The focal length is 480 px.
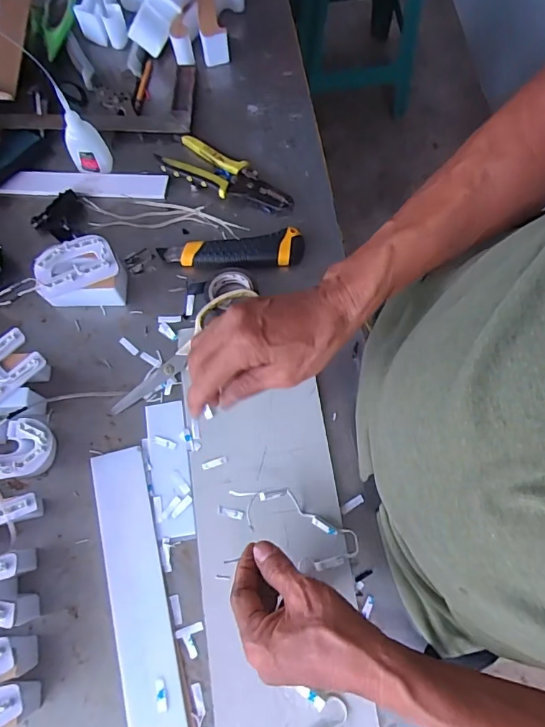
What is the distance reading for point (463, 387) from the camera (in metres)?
0.260

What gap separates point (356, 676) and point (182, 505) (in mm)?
219

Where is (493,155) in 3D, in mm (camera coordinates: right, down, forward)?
(157, -148, 343)

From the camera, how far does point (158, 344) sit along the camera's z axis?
20.44 inches

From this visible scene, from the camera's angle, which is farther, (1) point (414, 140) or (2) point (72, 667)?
(1) point (414, 140)

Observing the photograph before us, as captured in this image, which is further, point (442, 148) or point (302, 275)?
point (442, 148)

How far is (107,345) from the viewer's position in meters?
0.526

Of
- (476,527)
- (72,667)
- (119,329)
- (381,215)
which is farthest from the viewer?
(381,215)

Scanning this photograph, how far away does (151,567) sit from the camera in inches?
17.76

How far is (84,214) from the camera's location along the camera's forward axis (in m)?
0.570

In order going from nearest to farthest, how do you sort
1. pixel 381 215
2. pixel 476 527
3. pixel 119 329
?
pixel 476 527 < pixel 119 329 < pixel 381 215

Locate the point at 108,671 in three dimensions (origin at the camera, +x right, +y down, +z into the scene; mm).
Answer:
(-147, 276, 432)

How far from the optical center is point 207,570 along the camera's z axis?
0.449 m

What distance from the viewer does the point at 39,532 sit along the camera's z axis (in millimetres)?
470

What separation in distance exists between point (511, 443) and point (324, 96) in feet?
4.741

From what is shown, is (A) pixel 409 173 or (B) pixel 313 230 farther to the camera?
(A) pixel 409 173

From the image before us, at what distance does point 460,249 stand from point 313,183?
274mm

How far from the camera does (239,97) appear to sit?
0.628 meters

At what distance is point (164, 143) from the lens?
605 mm

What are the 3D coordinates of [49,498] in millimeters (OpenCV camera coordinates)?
(-222, 135, 480)

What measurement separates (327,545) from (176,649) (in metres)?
0.163

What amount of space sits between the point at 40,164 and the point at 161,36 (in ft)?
0.733

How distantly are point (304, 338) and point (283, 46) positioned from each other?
1.724 feet
